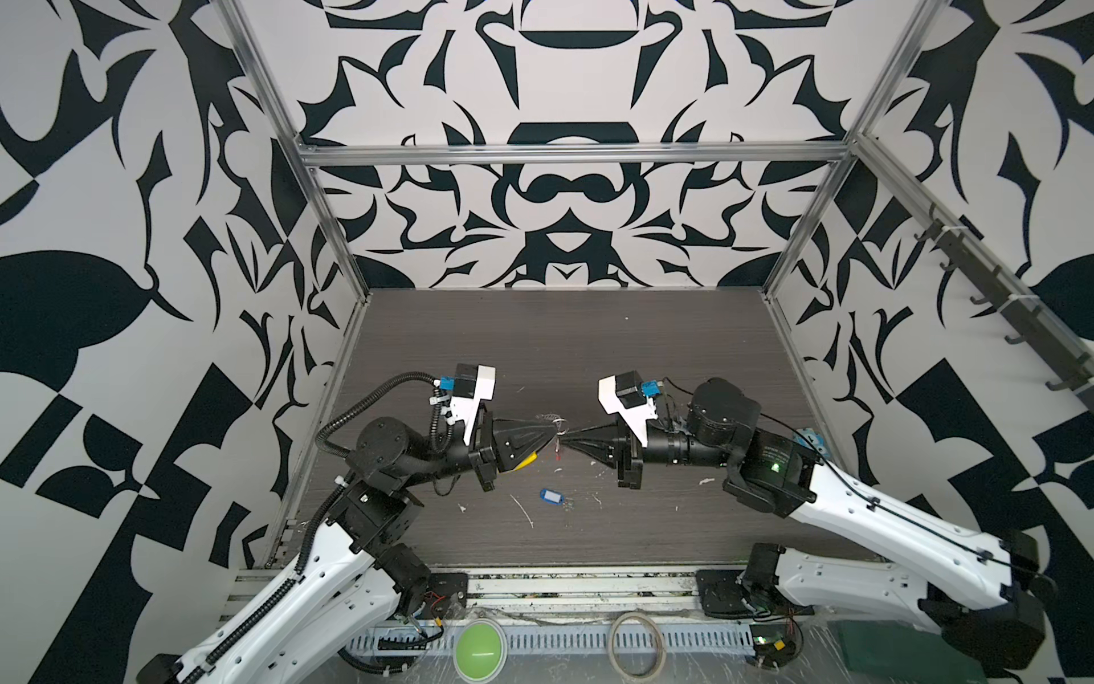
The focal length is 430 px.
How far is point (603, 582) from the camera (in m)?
0.772
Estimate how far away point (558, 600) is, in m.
0.759
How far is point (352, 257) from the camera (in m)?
1.178
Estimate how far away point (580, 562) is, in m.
0.794
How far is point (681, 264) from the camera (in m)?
1.222
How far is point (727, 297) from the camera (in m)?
1.244
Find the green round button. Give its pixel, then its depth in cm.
(480, 651), 68.9 cm
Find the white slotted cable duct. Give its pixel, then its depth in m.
(672, 636), 0.721 m
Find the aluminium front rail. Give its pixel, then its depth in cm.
(532, 594), 76.2 cm
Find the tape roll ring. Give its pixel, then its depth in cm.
(662, 648), 68.8 cm
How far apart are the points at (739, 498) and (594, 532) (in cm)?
41.1
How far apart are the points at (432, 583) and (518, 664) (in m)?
0.193
